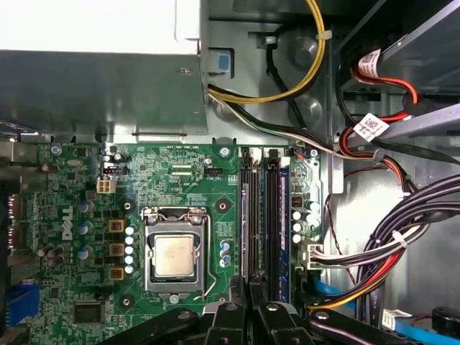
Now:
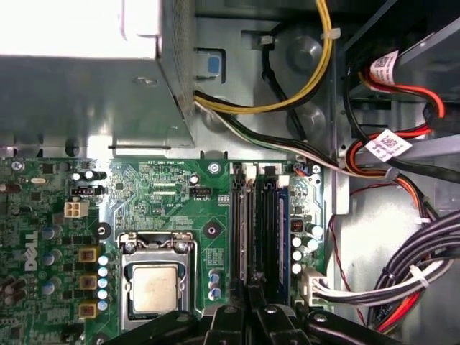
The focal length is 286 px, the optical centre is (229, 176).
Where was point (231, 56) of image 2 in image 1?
[239, 54]
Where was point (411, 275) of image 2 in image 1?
[393, 238]
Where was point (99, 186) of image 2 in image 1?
[125, 167]
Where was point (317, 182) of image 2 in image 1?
[315, 164]
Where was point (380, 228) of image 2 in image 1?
[371, 206]
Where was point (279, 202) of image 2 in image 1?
[281, 180]
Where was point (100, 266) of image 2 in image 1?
[126, 235]
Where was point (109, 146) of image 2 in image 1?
[133, 134]
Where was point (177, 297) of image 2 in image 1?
[193, 263]
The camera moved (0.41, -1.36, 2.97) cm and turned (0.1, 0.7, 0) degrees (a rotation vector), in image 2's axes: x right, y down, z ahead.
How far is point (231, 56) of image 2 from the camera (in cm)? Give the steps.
In image 1: (239, 54)
Lens distortion: small
Corrected for the turn = (239, 54) rotated by (-0.1, -0.7, 0) degrees = (235, 55)
Disparity in x = 235 - 231 = 4 px, too small to triangulate
Depth ≈ 21.4 cm
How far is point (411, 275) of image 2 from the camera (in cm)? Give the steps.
In image 1: (393, 238)
Lens distortion: small
Corrected for the turn = (393, 238) rotated by (-0.1, -0.7, 0) degrees = (388, 238)
Disparity in y = 238 - 275 = -37 px
Pixels from centre = 238 - 176 = 62 px
Depth = (focal length · move down - pixels from centre · move ahead) / disparity = (286 · (-1.36) - 62 · 2.97) / (-37) = (-388.96 - 184.14) / (-37) = -573.1 / (-37) = 15.5 cm
